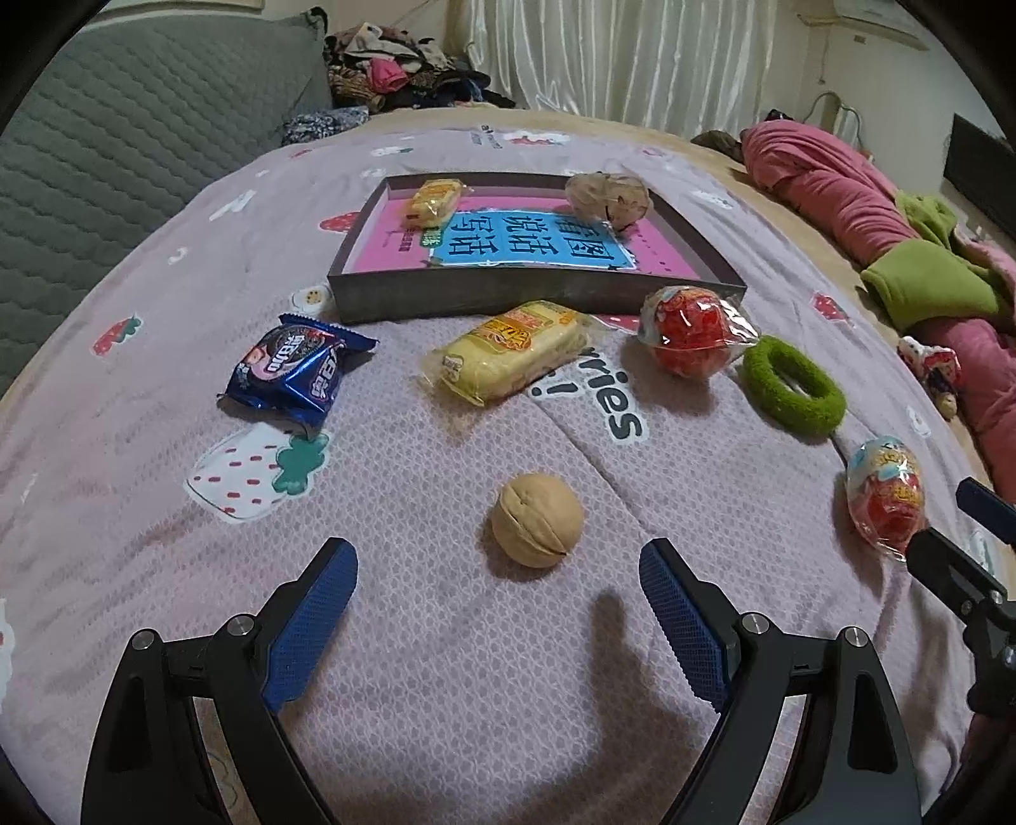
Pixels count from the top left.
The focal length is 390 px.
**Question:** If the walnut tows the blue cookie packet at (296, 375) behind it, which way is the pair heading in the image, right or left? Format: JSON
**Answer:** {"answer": "right"}

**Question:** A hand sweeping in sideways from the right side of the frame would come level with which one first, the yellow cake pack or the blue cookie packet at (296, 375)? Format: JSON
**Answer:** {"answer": "the yellow cake pack"}

